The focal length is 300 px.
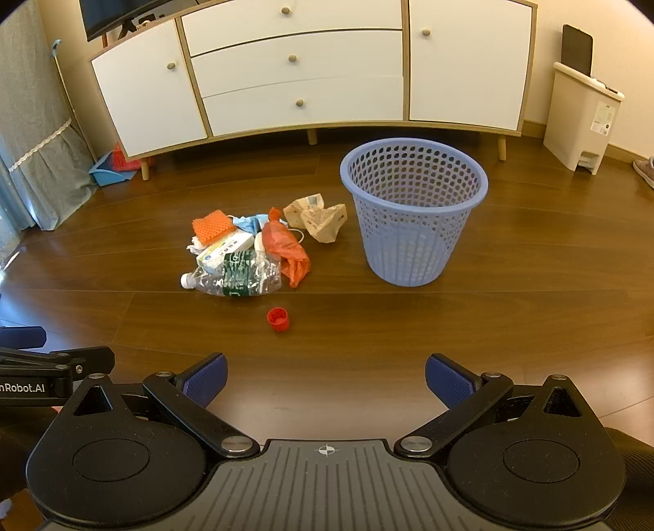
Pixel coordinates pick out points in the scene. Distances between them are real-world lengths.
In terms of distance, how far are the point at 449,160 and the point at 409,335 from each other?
297mm

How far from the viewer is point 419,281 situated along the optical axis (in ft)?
1.634

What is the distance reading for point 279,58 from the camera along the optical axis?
65.4 cm

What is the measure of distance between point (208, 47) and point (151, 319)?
2.420 feet

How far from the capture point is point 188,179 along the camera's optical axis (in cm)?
92.9

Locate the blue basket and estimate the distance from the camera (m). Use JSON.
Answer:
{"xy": [413, 217], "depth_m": 0.367}

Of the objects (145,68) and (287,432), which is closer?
(287,432)

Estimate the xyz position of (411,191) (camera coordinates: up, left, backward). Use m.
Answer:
(0.186, -0.188, -0.510)

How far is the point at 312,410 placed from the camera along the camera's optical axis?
0.409 m

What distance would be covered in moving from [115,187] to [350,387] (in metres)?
1.219

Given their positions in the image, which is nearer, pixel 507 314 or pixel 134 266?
pixel 507 314

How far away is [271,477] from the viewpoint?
0.164 ft

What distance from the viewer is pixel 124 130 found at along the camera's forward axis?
782 mm

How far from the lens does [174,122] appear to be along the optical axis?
785 mm

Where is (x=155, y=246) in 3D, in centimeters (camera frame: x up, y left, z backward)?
(12.1, 39.3, -71.4)

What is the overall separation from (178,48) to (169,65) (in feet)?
0.187

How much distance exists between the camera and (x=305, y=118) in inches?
31.43

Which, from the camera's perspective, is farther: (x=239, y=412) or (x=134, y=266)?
(x=134, y=266)
